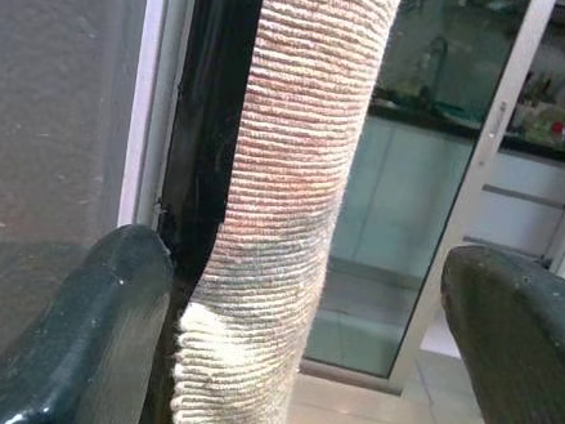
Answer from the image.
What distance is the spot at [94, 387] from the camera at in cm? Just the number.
6.2
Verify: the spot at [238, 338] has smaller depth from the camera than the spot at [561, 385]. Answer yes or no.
No
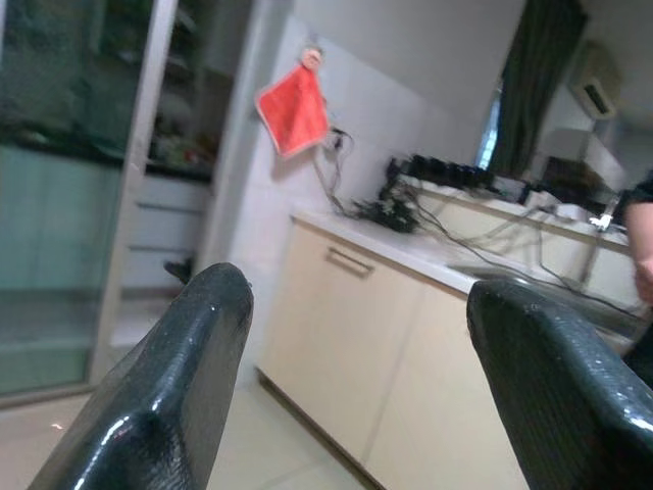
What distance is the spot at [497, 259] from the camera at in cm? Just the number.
134.4
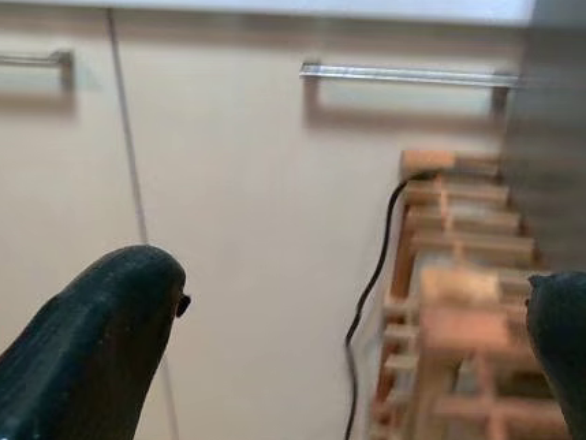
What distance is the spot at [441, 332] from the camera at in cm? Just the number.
34.6
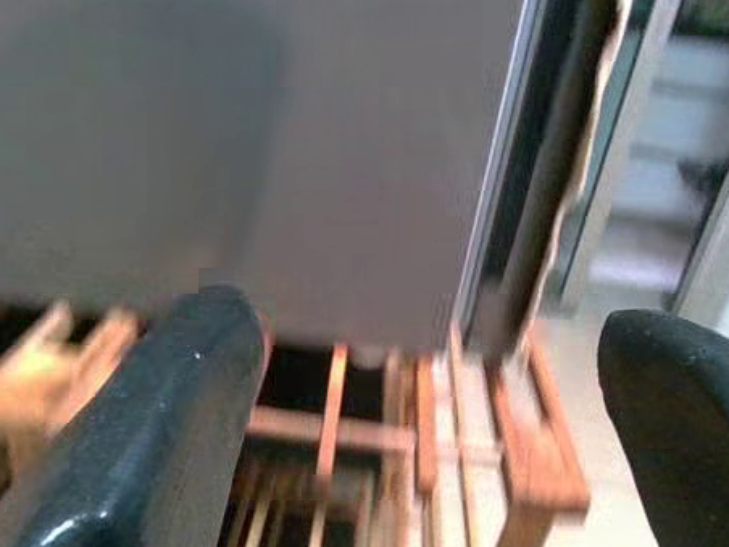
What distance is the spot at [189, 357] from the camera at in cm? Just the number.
7.4
